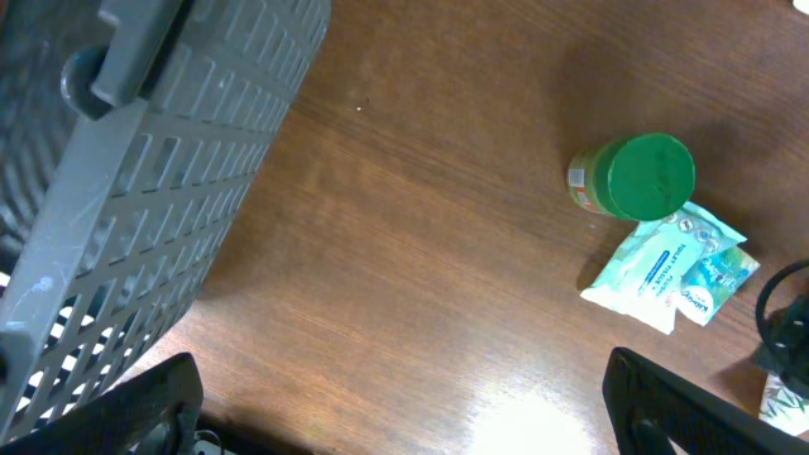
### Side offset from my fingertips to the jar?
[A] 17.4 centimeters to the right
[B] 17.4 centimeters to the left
[A]

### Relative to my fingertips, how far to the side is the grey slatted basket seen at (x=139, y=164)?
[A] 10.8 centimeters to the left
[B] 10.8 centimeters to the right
[A]

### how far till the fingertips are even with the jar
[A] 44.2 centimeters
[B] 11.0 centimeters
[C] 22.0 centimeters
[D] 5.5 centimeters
[C]

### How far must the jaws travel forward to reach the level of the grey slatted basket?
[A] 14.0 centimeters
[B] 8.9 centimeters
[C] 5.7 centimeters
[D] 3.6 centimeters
[B]

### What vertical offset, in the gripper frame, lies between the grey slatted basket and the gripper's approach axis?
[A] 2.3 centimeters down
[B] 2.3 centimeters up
[B]

